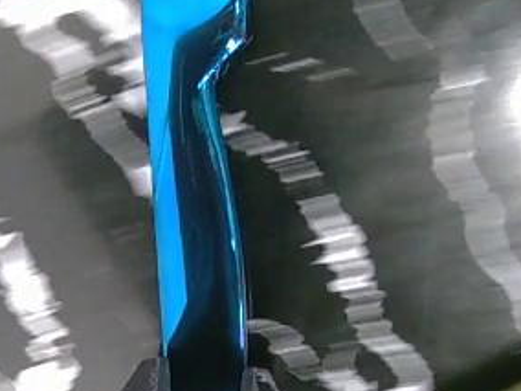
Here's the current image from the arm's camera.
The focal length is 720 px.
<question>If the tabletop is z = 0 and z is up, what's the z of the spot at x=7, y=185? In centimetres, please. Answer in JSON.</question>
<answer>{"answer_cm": 0.0}</answer>
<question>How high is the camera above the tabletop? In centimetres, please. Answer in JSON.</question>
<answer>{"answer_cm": 13.8}</answer>
